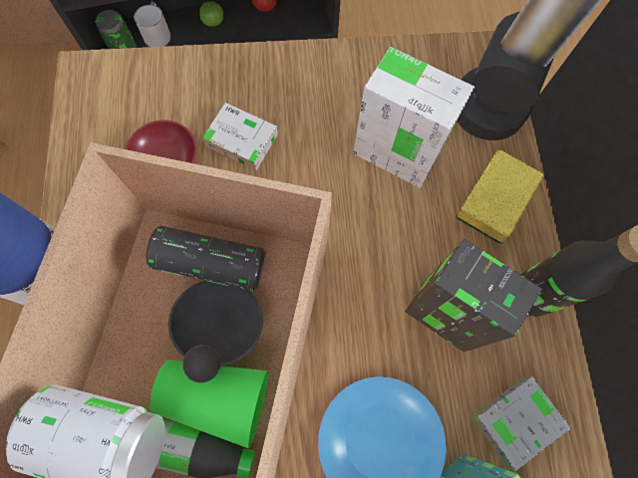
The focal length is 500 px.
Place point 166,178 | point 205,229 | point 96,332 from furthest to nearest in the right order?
point 205,229 → point 96,332 → point 166,178

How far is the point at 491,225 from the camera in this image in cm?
64.6

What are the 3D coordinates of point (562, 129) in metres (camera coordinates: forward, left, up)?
(0.907, -0.446, 0.200)

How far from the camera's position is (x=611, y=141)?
0.77m

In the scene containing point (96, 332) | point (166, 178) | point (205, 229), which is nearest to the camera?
point (166, 178)

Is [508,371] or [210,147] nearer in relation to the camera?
[508,371]

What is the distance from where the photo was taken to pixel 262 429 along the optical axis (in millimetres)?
594

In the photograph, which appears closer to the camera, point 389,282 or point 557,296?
point 557,296

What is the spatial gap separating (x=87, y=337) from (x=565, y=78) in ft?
2.87

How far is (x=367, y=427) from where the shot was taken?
0.59m

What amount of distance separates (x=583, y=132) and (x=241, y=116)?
0.58 meters

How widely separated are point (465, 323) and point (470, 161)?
0.28 m

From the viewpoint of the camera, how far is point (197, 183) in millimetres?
542

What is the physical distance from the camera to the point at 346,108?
734mm

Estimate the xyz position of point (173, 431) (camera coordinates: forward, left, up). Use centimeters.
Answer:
(55.1, 16.1, -21.4)

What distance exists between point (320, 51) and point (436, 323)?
1.468 ft

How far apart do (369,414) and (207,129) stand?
434 millimetres

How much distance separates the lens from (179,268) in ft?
1.89

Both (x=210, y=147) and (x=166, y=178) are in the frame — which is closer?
(x=166, y=178)

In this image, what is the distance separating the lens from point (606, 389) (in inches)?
32.38

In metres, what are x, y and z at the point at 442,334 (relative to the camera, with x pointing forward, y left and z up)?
(0.619, -0.154, -0.119)

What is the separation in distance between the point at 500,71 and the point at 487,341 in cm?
32.1

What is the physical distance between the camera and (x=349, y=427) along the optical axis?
595 millimetres
